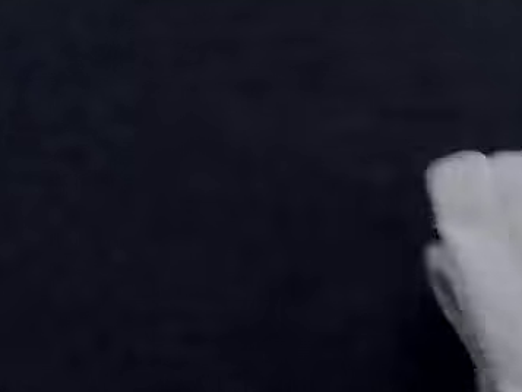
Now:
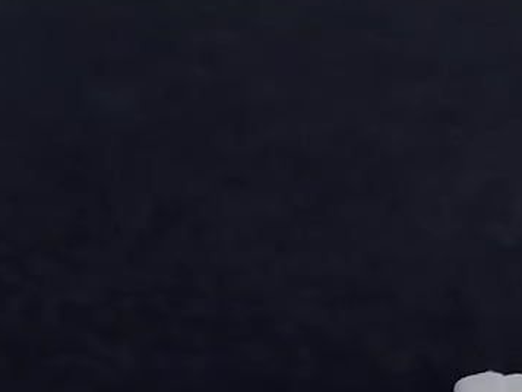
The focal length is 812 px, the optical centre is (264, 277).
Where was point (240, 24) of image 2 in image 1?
out of view
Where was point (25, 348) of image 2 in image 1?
out of view
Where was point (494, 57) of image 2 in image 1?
out of view
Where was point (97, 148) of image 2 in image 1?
[38, 11]
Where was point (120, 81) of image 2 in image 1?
out of view
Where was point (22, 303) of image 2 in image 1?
out of view
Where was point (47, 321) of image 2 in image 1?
out of view
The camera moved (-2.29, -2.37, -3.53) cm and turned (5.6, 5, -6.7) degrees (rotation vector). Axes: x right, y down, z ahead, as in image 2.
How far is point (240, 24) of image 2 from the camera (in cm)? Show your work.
In image 1: out of view, so can't triangulate
Depth by eye ≈ 29.1 cm
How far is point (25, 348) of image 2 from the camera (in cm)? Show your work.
In image 1: out of view, so can't triangulate
Depth by eye ≈ 21.8 cm
